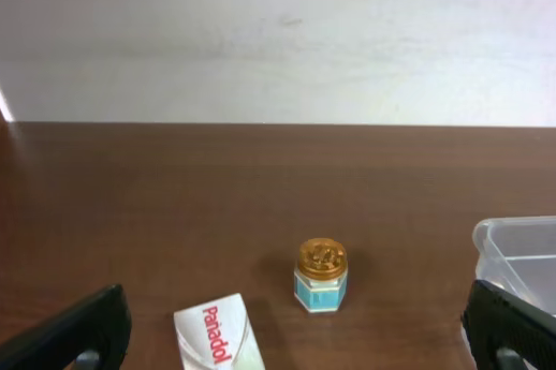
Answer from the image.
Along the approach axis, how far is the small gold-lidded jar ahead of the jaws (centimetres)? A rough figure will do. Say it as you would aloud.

fourteen centimetres

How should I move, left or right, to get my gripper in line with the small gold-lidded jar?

right

